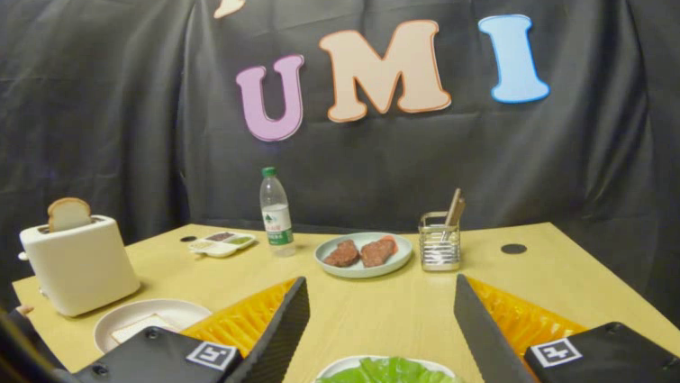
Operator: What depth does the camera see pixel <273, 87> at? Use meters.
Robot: approximately 0.977 metres
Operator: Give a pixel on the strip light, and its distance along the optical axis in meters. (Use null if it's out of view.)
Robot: null
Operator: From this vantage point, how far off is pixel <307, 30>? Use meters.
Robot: approximately 0.874 metres
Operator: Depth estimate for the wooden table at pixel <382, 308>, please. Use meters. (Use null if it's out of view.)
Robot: approximately 0.448 metres
